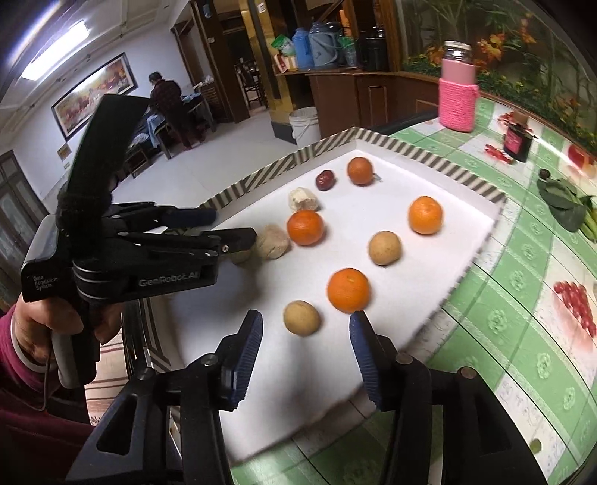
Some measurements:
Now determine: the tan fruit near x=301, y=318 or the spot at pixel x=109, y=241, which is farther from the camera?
tan fruit near x=301, y=318
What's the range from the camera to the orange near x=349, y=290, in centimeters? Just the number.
14.8
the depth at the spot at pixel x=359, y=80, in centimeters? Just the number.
102.5
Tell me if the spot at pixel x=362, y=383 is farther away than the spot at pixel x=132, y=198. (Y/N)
N
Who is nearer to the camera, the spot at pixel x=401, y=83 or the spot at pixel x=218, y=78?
spot at pixel x=401, y=83
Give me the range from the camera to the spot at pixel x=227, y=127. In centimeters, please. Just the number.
302.8
